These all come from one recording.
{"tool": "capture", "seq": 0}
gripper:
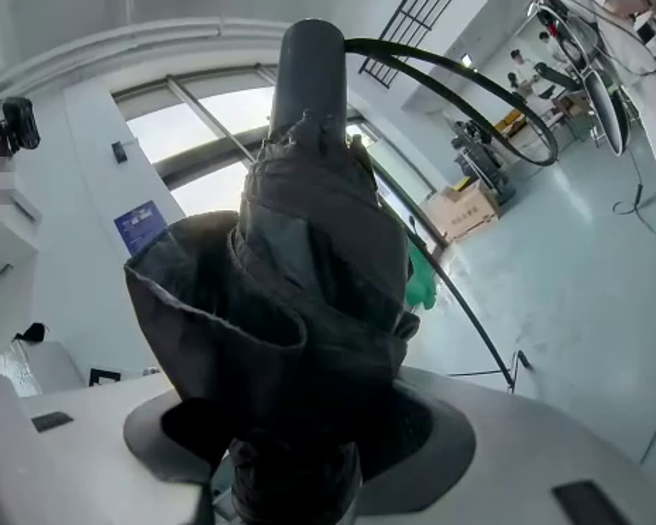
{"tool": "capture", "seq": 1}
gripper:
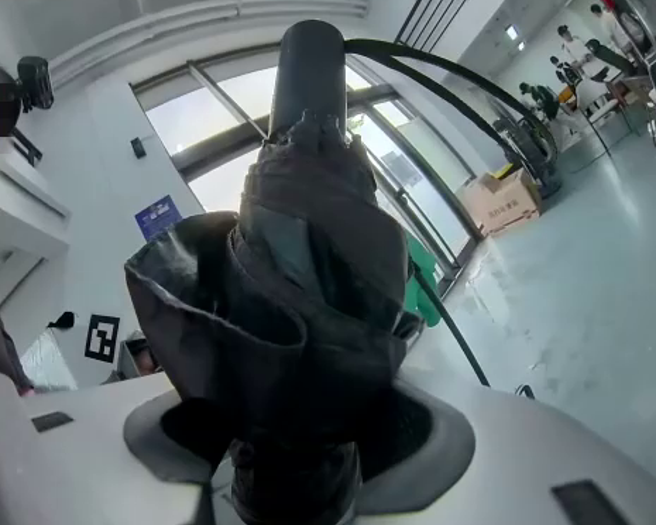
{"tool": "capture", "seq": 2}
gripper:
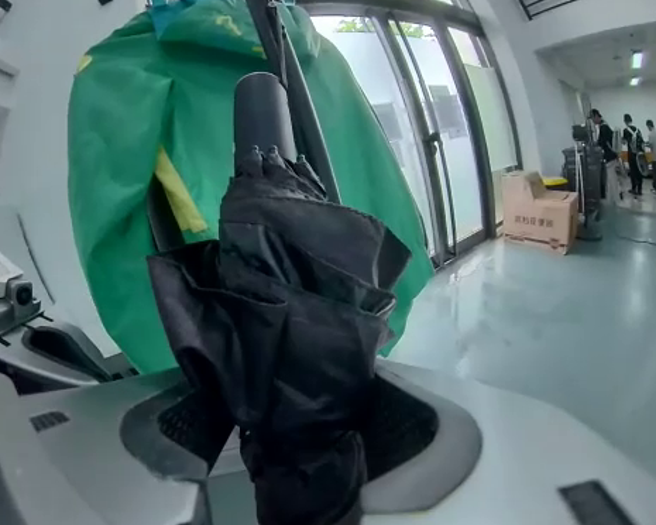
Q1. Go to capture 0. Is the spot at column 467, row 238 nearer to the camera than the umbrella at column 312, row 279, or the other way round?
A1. umbrella at column 312, row 279

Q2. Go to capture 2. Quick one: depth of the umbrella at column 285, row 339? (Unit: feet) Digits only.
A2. 0.2

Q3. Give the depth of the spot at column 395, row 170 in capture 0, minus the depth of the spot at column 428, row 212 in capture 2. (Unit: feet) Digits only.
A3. 4.7

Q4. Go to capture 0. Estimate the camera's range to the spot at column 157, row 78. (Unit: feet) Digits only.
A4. 6.0

